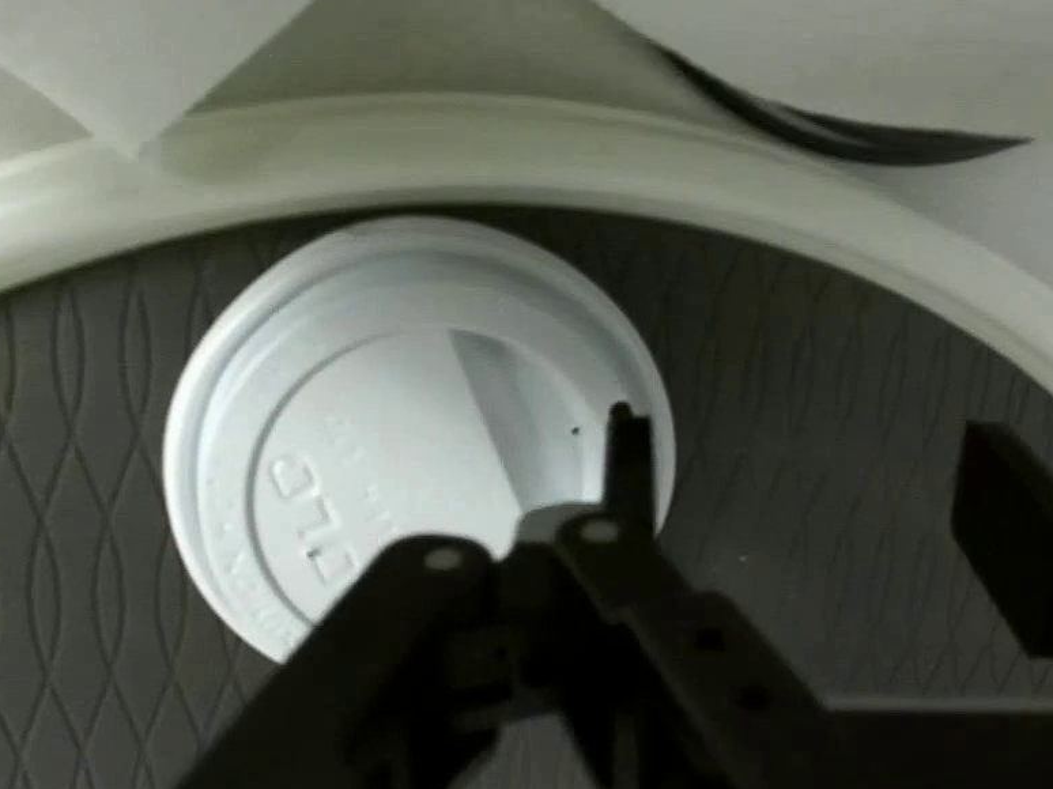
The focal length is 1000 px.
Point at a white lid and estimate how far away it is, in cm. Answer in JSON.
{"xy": [408, 374], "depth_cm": 16.6}
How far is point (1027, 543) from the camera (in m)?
0.139
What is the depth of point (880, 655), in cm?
22.5
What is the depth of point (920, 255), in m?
0.194
